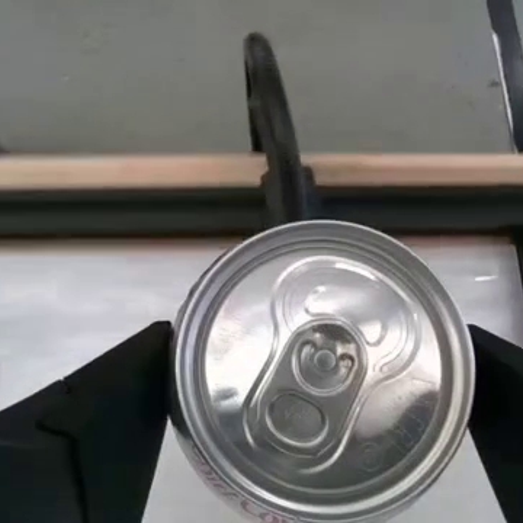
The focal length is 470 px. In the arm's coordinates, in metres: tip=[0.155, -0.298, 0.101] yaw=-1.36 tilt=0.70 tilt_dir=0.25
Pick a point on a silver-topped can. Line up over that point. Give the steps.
Silver-topped can: at (324, 362)
Spot straight below the gripper: (316, 342)
Error right in the picture ≈ 0.000 m
Error up in the picture ≈ -0.007 m
Picture right, in the arm's axes = (cos(yaw), sin(yaw)) = (cos(-1.36), sin(-1.36)) = (0.209, -0.978)
Picture up, in the arm's axes = (-sin(yaw), cos(yaw)) = (0.978, 0.209)
Move = error right · picture right + error up · picture up = 0.000 · (0.209, -0.978) + (-0.007) · (0.978, 0.209) = (-0.007, -0.001) m
Target = tip + move = (0.155, -0.298) + (-0.007, -0.001) = (0.148, -0.299) m
Length of the move = √((-0.007)² + (-0.001)²) = 0.007 m
Lined up before moving (within 0.02 m)? 0.007 < 0.02, so yes
